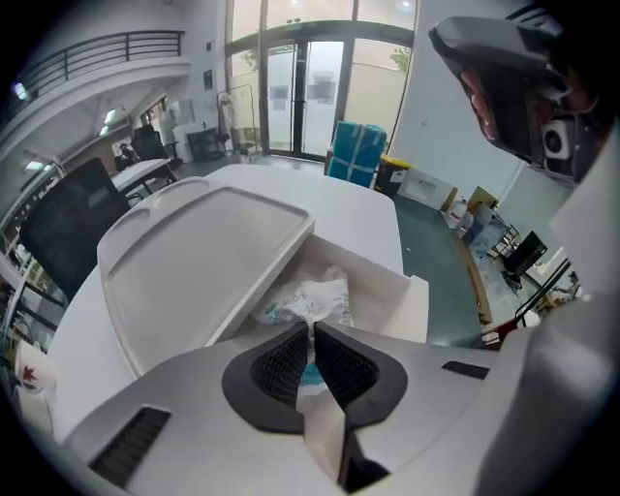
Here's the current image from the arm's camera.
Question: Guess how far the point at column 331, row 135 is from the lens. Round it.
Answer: Approximately 229 cm

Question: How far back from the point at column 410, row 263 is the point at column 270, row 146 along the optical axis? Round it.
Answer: Approximately 154 cm

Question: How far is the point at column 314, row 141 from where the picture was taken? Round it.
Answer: Approximately 249 cm

